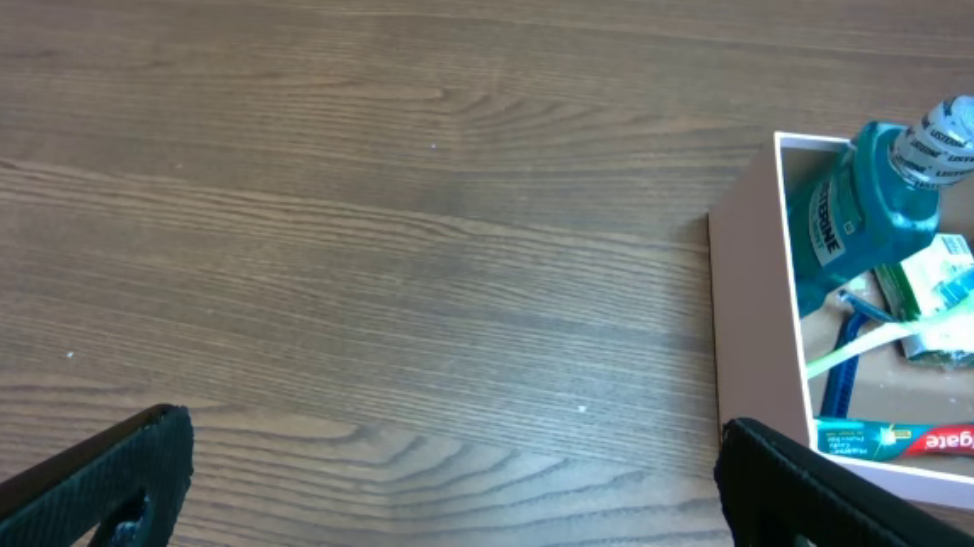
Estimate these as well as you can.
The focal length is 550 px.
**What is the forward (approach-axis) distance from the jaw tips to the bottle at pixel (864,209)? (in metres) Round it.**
The forward offset of the bottle at pixel (864,209) from the gripper's fingertips along the tool axis is 0.19m.

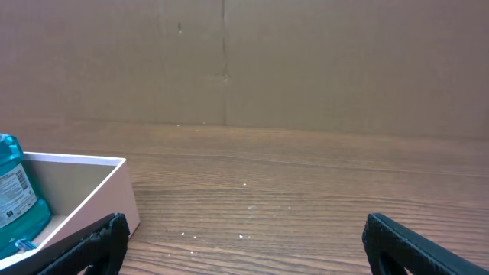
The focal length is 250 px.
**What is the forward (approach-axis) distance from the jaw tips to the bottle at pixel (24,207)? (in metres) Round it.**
The forward offset of the bottle at pixel (24,207) from the gripper's fingertips along the tool axis is 0.16m.

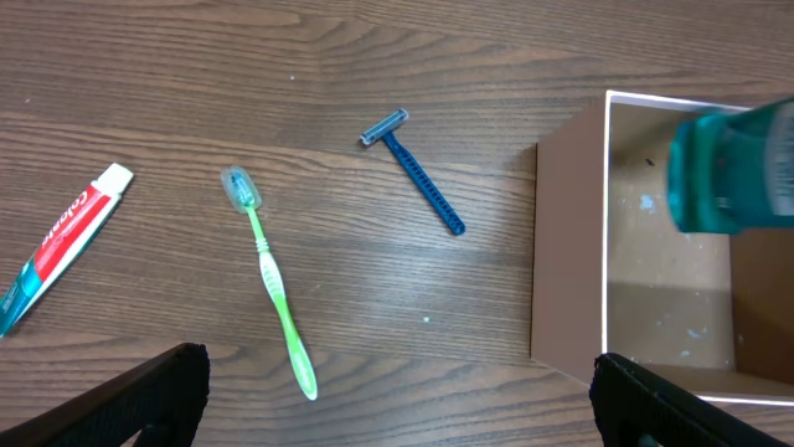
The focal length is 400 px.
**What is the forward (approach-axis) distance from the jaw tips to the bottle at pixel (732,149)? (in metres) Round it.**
The forward offset of the bottle at pixel (732,149) from the gripper's fingertips along the tool axis is 0.14m.

